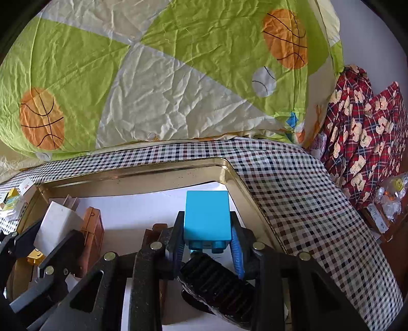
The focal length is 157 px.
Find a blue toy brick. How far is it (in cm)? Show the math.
Pixel: (207, 216)
Endpoints: (184, 222), (231, 222)
Apparent size = 231 - 184 = 47 px
True size ≈ 3.1 cm
Depth = focal length × true size / apparent size = 157 × 3.1 / 47 = 10.4 cm
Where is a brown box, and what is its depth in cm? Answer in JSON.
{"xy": [93, 225], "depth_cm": 11.2}
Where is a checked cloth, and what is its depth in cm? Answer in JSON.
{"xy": [293, 193], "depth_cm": 22.0}
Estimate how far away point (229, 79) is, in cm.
25.3
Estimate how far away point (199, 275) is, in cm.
8.3
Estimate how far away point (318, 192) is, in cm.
22.0
